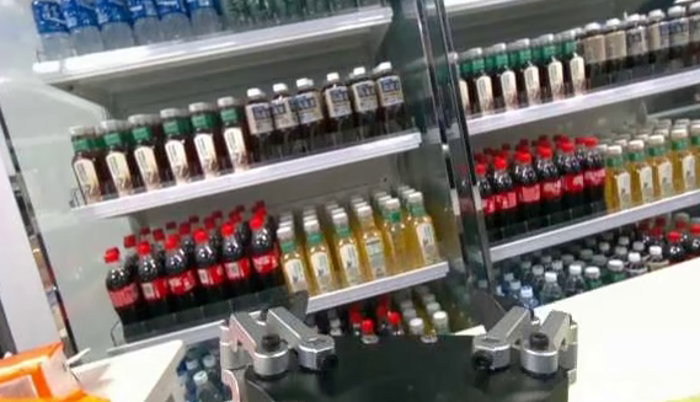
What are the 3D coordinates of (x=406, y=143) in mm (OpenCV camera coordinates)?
(151, -153, 1073)

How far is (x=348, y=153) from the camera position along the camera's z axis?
1.06 metres

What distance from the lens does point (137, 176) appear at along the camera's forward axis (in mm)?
1036

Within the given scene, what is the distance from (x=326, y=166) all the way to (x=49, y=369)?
67.4 cm

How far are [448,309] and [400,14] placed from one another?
82.1 centimetres

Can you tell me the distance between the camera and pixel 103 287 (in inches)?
42.81

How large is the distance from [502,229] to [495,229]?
0.076 ft

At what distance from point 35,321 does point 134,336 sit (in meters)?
0.85

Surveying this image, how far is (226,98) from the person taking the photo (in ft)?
3.39

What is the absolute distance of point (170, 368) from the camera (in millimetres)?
726

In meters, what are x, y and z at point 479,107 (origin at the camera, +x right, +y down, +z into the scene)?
(0.361, -0.260, 1.116)

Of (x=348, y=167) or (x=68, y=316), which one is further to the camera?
(x=348, y=167)

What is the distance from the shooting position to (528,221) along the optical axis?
3.758 ft

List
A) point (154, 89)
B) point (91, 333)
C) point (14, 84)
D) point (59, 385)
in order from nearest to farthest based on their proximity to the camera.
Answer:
point (59, 385) → point (14, 84) → point (91, 333) → point (154, 89)

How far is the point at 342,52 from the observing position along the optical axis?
1.29 meters

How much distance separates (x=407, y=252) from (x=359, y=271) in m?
0.14

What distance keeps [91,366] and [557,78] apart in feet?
4.32

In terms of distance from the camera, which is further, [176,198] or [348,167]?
[348,167]

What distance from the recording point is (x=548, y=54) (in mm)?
1128

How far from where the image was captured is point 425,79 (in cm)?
97.7

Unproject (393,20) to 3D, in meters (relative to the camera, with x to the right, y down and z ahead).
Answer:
(0.115, -0.479, 1.069)

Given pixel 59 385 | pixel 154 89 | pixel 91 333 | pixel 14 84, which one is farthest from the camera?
pixel 154 89

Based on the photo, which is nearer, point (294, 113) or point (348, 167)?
point (294, 113)
